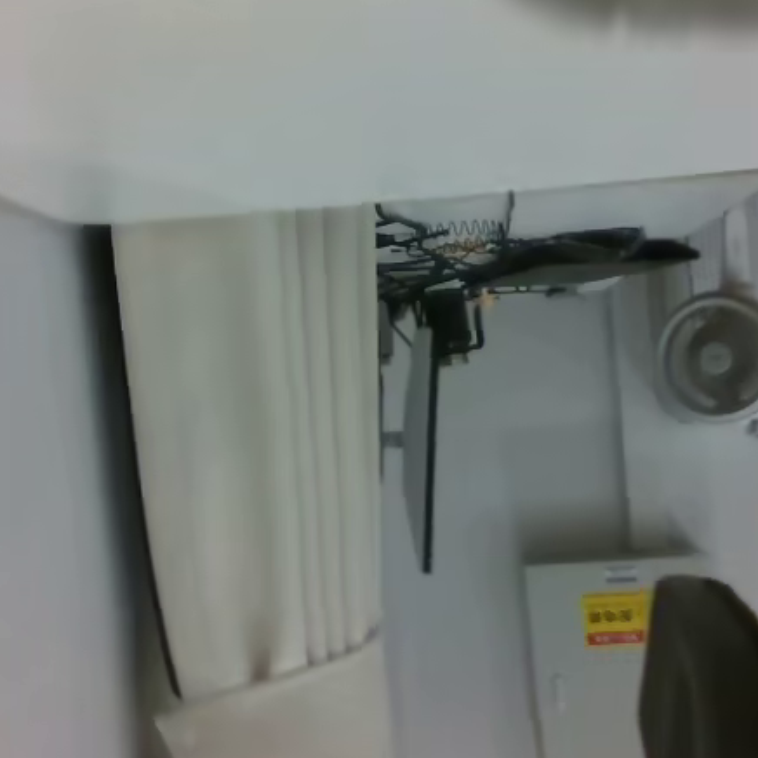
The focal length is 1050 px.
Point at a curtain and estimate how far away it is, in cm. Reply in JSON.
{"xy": [258, 461], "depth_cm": 70.9}
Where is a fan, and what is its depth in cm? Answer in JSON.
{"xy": [722, 355], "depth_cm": 258.2}
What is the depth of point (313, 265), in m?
0.717
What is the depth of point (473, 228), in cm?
136.0
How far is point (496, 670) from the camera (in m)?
3.021
